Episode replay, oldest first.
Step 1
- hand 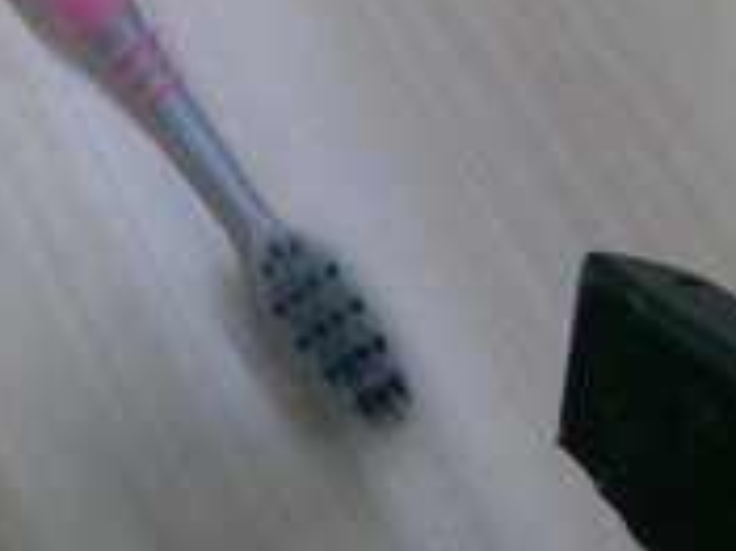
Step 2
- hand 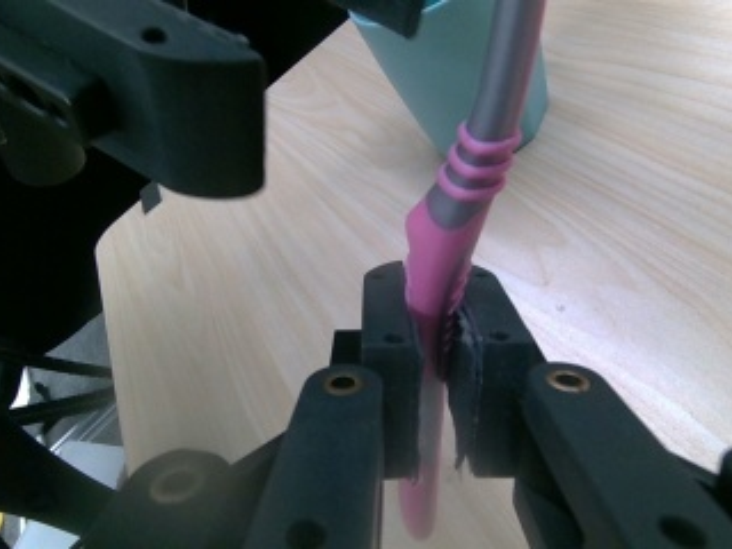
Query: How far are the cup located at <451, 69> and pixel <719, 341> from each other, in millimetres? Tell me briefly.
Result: It comes to 160 millimeters.
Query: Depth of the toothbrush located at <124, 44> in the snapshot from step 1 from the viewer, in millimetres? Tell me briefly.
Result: Around 131 millimeters.
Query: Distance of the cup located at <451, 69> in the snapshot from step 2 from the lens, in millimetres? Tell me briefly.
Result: The cup located at <451, 69> in the snapshot from step 2 sits about 233 millimeters away.
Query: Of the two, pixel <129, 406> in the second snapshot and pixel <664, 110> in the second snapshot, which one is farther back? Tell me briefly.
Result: Pixel <129, 406> in the second snapshot, it's more distant.
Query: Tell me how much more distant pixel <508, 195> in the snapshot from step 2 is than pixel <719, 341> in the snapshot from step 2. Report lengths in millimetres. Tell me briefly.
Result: Around 86 millimeters deeper.
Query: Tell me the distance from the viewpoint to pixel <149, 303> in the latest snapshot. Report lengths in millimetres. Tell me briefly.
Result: I'd say 382 millimeters.
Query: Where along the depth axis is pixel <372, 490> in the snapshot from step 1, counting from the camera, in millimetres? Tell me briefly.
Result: The depth is 135 millimeters.
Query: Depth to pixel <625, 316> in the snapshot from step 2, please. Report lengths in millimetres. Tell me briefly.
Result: I'd estimate 197 millimeters.
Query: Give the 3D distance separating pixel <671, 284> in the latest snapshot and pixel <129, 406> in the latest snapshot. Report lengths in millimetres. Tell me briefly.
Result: The distance is about 316 millimeters.
